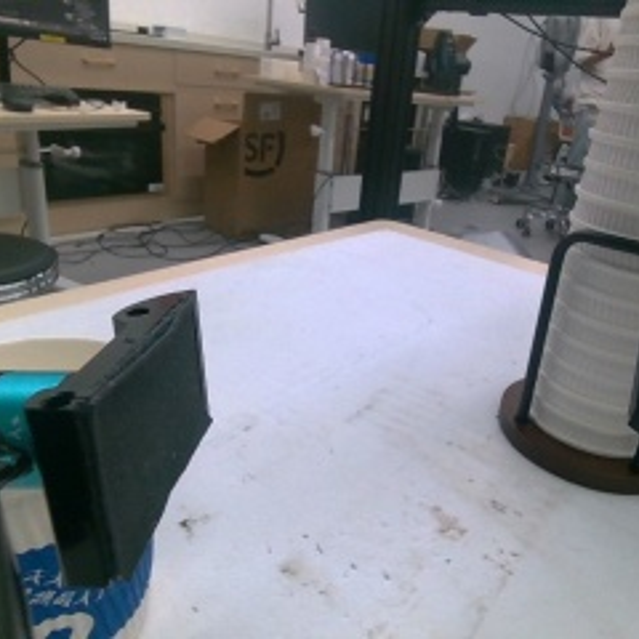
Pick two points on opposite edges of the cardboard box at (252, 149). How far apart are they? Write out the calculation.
Actual size ≈ 61.4 cm
Opposite edges: (252, 94), (252, 235)
Size in the image = 235 - 94 = 141 px
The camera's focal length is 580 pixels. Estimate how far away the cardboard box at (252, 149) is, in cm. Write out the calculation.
Depth = focal length * actual size / size in the image = 580 * 61.4 / 141 = 252.6 cm
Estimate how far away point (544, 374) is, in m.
0.32
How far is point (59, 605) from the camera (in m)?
0.16
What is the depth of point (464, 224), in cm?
343.7
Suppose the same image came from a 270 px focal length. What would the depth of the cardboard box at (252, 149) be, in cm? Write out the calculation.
Depth = focal length * actual size / size in the image = 270 * 61.4 / 141 = 117.6 cm
